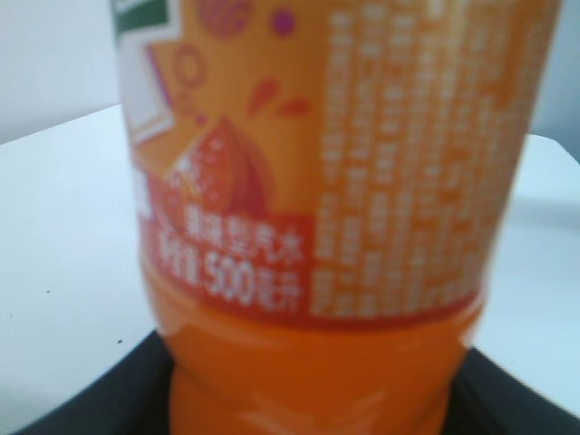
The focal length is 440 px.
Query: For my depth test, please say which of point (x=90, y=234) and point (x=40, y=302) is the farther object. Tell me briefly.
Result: Probably point (x=90, y=234).
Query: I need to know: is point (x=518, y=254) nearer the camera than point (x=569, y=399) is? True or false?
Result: false
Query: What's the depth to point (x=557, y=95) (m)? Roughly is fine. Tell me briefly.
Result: I'd estimate 0.39 m.
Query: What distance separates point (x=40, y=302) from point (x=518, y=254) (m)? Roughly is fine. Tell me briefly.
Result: Looks like 0.21 m.
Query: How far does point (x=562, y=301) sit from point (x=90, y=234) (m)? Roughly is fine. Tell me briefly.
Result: Just about 0.22 m.
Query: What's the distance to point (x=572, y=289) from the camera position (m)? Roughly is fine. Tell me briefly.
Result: 0.19 m.
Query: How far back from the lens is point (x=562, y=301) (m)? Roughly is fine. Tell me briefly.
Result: It's roughly 0.19 m from the lens.
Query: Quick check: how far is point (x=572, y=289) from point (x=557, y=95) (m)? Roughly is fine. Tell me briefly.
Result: I'd say 0.26 m.
